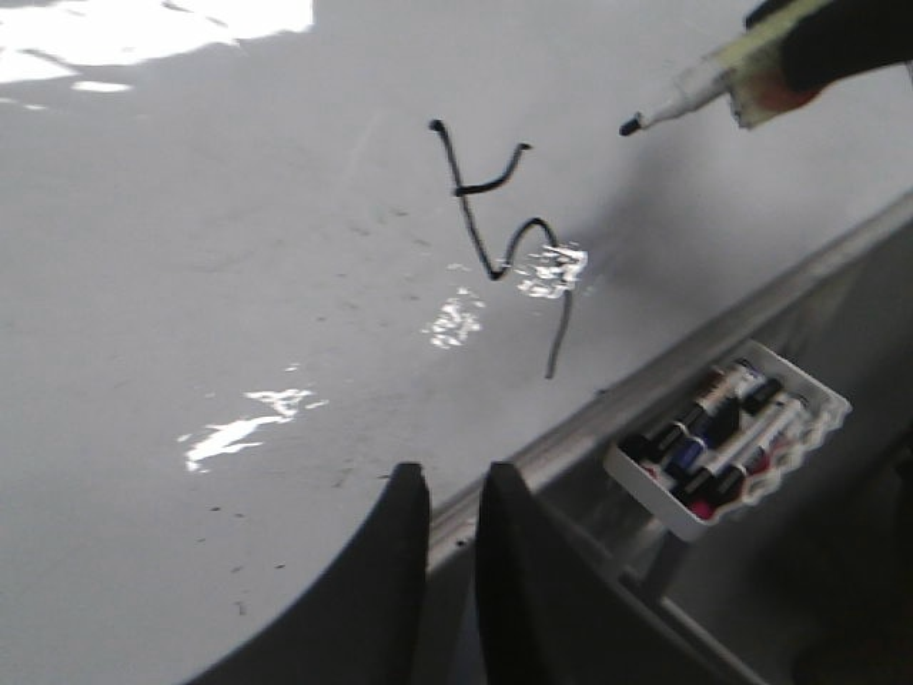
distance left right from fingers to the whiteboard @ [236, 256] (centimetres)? Left: 7.2 cm.
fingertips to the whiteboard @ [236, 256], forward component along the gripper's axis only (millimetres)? 133 mm.
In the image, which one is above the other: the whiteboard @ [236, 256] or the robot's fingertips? The whiteboard @ [236, 256].
